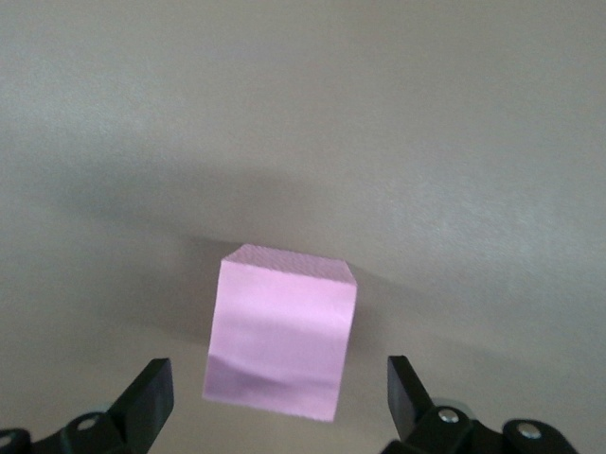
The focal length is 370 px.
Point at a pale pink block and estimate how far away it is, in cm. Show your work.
Location: (285, 303)
Endpoints: (213, 320), (347, 343)
Span in pixels = √((347 − 213)² + (343 − 320)²) = 136 px
True span ≈ 5.8 cm
Distance = focal length × true span / span in pixels = 370 × 5.8 / 136 = 15.8 cm
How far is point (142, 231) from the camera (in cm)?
21.6
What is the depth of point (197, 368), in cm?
22.1
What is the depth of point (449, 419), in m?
0.102
